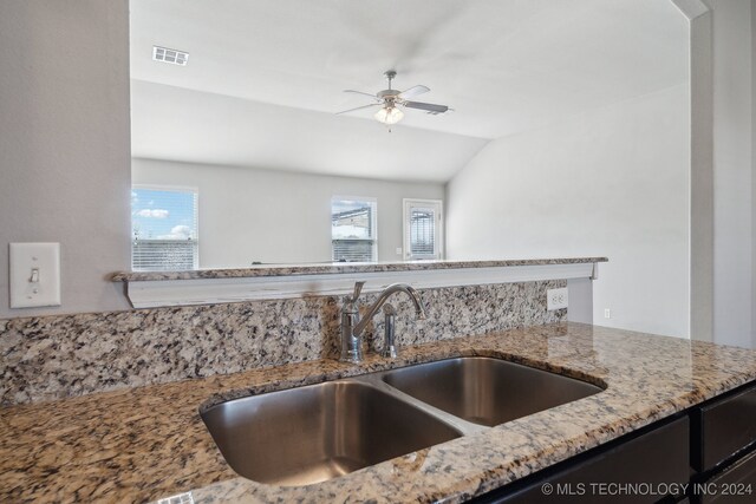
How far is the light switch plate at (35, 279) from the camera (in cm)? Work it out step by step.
Opposite edges: (35, 242), (35, 307)
True size ≈ 12.5 cm
Apparent size = 307 − 242 = 65 px
Focal length ≈ 390 px
Distance = focal length × true size / apparent size = 390 × 12.5 / 65 = 75.0 cm
